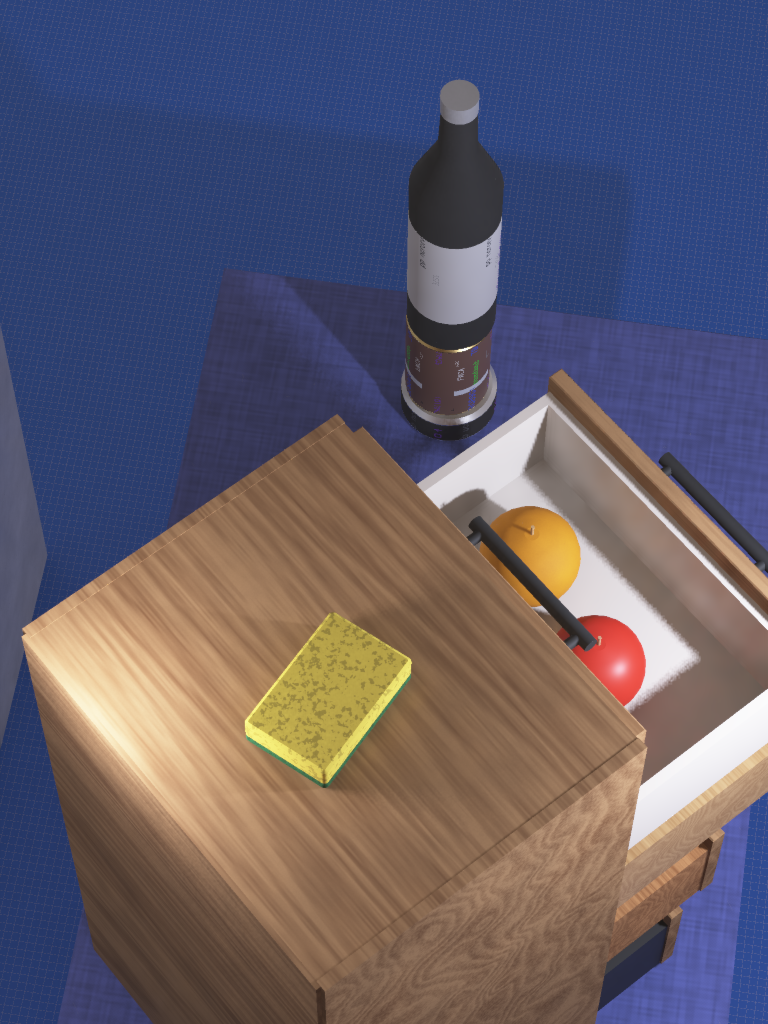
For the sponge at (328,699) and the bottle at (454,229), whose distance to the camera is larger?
The bottle

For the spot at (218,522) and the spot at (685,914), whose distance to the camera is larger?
The spot at (685,914)

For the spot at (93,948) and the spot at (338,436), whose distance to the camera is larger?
The spot at (93,948)

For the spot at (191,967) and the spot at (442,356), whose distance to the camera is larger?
The spot at (442,356)

